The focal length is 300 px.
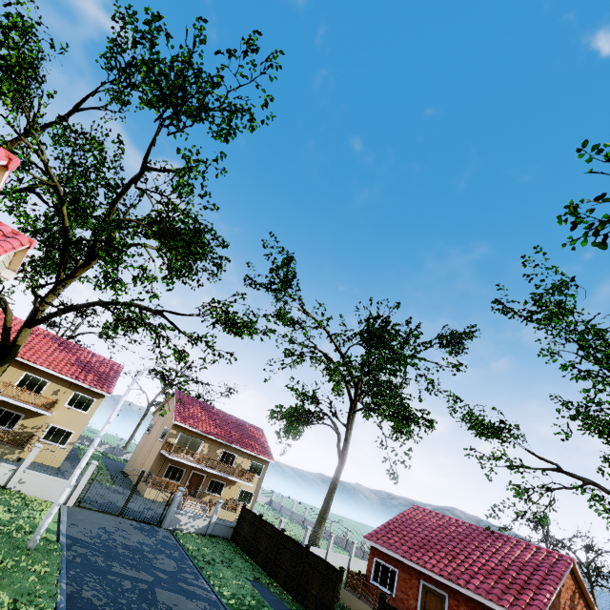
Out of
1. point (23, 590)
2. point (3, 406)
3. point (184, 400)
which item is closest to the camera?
point (23, 590)

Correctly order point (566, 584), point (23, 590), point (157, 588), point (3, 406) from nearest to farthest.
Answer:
1. point (23, 590)
2. point (157, 588)
3. point (566, 584)
4. point (3, 406)

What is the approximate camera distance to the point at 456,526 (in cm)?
2212

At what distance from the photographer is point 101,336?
5734 centimetres

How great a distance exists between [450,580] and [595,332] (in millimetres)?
17611

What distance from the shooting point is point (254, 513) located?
23.5m

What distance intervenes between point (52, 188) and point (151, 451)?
28254 millimetres

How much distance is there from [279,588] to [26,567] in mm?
13219

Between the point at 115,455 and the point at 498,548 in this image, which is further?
the point at 115,455

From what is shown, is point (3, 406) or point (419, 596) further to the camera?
point (3, 406)

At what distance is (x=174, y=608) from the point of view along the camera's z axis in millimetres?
12258

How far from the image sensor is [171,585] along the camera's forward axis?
13.9m

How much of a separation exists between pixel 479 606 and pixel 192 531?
1870 cm

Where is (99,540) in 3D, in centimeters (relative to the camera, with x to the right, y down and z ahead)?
(-1050, 1205, 1559)

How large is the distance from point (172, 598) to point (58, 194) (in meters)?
20.2

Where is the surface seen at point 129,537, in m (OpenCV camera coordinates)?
(-10.08, 13.30, 17.48)

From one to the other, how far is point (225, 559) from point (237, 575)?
2.20 meters

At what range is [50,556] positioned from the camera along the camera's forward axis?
1223cm

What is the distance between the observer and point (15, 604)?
930 centimetres

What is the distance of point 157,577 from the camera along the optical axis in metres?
14.2

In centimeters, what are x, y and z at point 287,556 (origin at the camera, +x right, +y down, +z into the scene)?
(-111, 1577, 1916)

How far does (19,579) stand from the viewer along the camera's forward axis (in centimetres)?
1007

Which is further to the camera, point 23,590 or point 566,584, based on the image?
point 566,584
